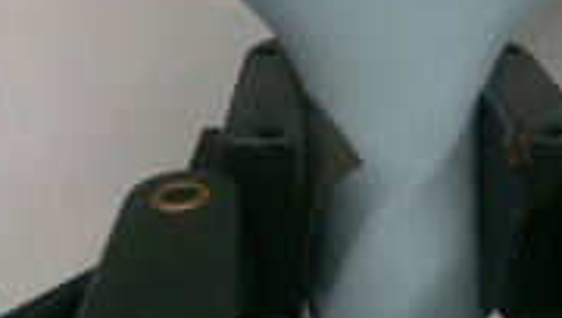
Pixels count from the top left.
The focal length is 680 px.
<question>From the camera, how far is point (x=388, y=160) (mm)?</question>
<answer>90 mm or so.</answer>
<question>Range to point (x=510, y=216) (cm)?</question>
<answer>7.9 cm, roughly.</answer>
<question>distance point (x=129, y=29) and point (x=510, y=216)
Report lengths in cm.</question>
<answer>Best guess: 12.6 cm.</answer>
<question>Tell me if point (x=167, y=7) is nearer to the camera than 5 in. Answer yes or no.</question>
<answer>no</answer>
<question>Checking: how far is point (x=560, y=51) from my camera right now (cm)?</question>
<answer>It's about 16.9 cm away.</answer>
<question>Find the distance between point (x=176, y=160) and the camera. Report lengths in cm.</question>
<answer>I'd estimate 16.7 cm.</answer>
